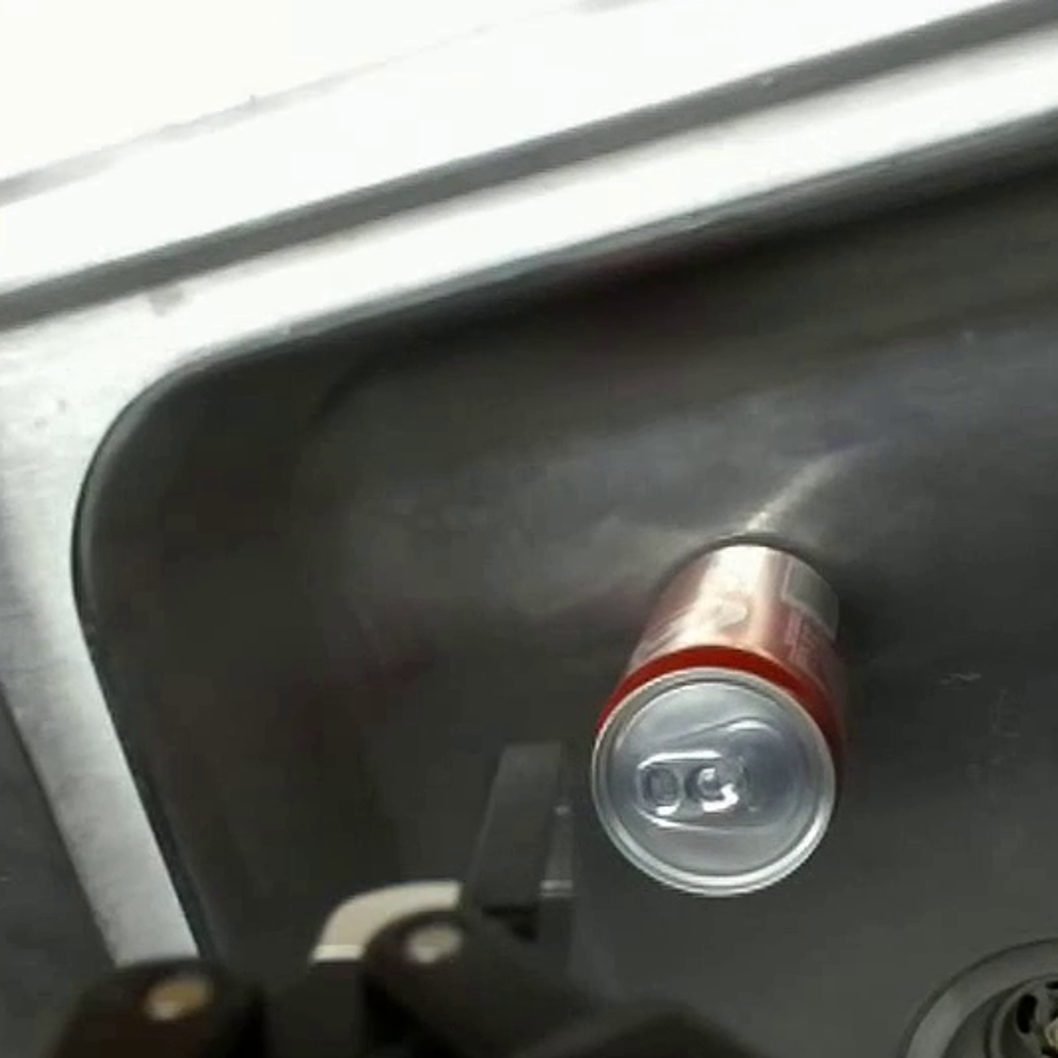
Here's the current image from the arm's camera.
[request] teleop here, will the can at (720, 718) fit between the pads at 2.6 inches open? Answer yes or no.
[reply] Yes
[request] Tell me the distance from the viewpoint to the can at (720, 718). Answer in inches.
[reply] About 12.4 inches
